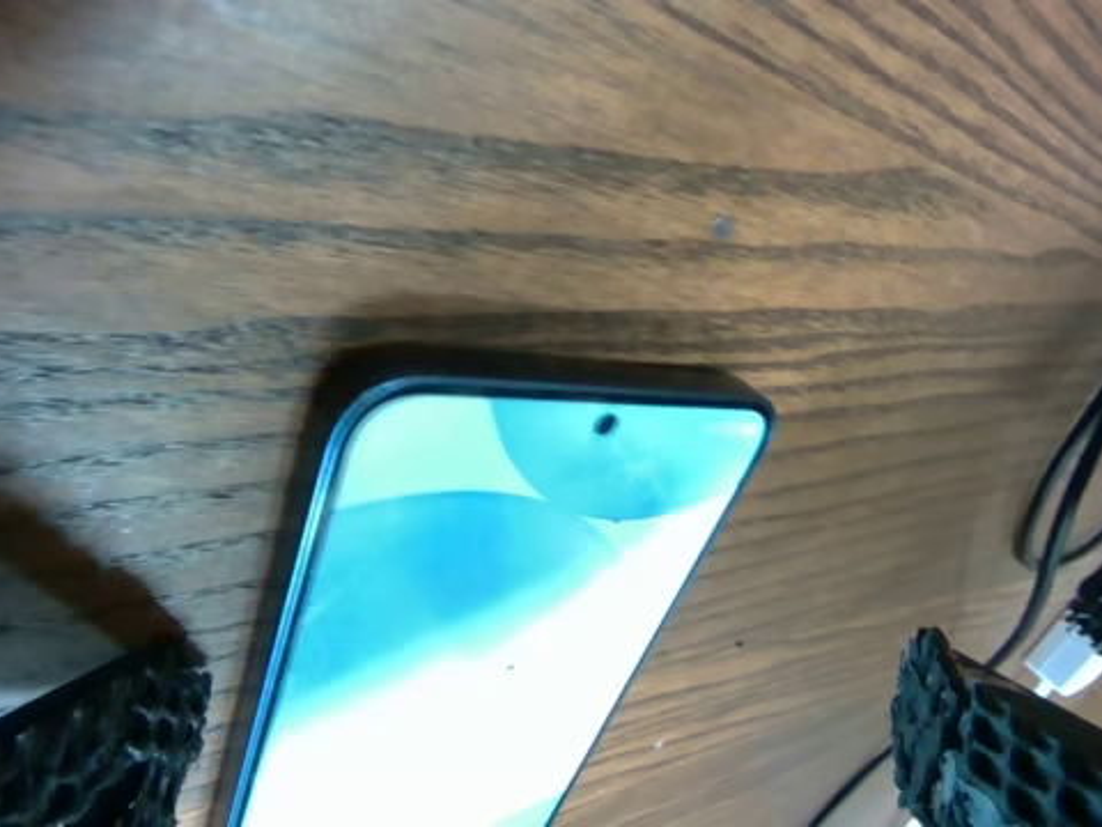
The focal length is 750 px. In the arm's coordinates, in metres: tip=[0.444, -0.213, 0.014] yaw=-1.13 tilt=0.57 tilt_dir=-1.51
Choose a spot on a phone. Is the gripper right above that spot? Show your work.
Phone: at (533, 474)
Where the gripper would land: (483, 583)
Error right in the picture ≈ 0.008 m
Error up in the picture ≈ 0.017 m
Picture right, in the arm's axes = (cos(yaw), sin(yaw)) = (cos(-1.13), sin(-1.13)) = (0.427, -0.904)
Picture up, in the arm's axes = (-sin(yaw), cos(yaw)) = (0.904, 0.427)
Move = error right × picture right + error up × picture up = 0.008 × (0.427, -0.904) + 0.017 × (0.904, 0.427) = (0.019, 0.000) m
Target = tip + move = (0.444, -0.213) + (0.019, 0.000) = (0.463, -0.213) m
Distance to move = √(0.019² + 0.000²) = 0.019 m
Lined up (within 0.02 m)? 0.019 < 0.02, so yes
